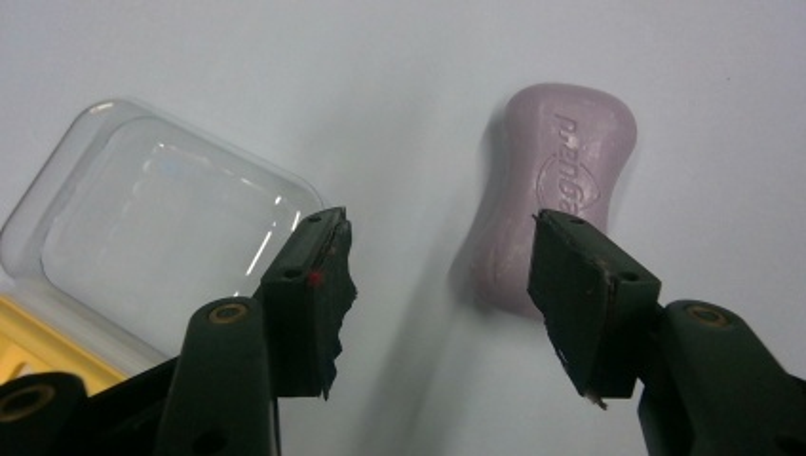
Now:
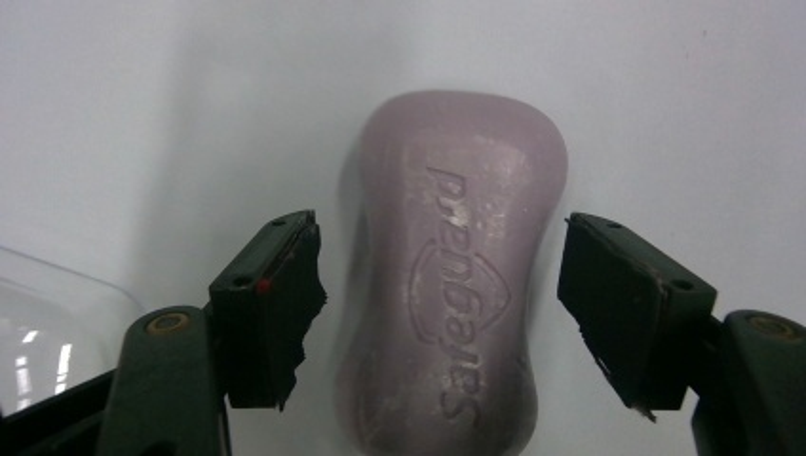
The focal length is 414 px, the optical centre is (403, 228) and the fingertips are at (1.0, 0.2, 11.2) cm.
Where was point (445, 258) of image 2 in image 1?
[561, 165]
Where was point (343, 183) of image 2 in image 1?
[483, 140]
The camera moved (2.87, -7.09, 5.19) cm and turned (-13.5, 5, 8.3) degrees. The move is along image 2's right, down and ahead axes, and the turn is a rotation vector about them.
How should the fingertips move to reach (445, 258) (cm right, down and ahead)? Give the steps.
In image 1: (561, 165)
Lens distortion: small
Without the rotation = (561, 165) rotated by (13.5, -5, -8.3) degrees = (512, 42)
Parallax in y = 42 − 258 = -216 px
Pixels from centre = 42 − 228 = -186 px
Depth = (focal length × move down − pixels from centre × move ahead) / parallax = (414 × (-7.09) − (-186) × 5.19) / (-216) = (-2935.26 − (-965.34)) / (-216) = -1969.92 / (-216) = 9.1 cm
Right of the camera = (x − centre x) × depth / focal length = (445 − 403) × 9.1 / 414 = 0.9 cm
Down from the camera = (y − centre y) × depth / focal length = (258 − 228) × 9.1 / 414 = 0.7 cm
From the fingertips = (right, down, depth) − fingertips = (0.9, 0.7, 9.1) − (1.0, 0.2, 11.2) = (-0.1, 0.5, -2.1) cm
Is that point where the fingertips would close? yes
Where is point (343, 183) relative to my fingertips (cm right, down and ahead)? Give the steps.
In image 1: (483, 140)
Lens distortion: small
Without the rotation = (483, 140) rotated by (13.5, -5, -8.3) degrees = (429, 23)
Parallax in y = 23 − 183 = -160 px
Pixels from centre = 23 − 228 = -205 px
Depth = (focal length × move down − pixels from centre × move ahead) / parallax = (414 × (-7.09) − (-205) × 5.19) / (-160) = (-2935.26 − (-1063.95)) / (-160) = -1871.31 / (-160) = 11.7 cm
Right of the camera = (x − centre x) × depth / focal length = (343 − 403) × 11.7 / 414 = -1.7 cm
Down from the camera = (y − centre y) × depth / focal length = (183 − 228) × 11.7 / 414 = -1.3 cm
From the fingertips = (right, down, depth) − fingertips = (-1.7, -1.3, 11.7) − (1.0, 0.2, 11.2) = (-2.7, -1.5, 0.5) cm
Is that point where the fingertips would close? maybe
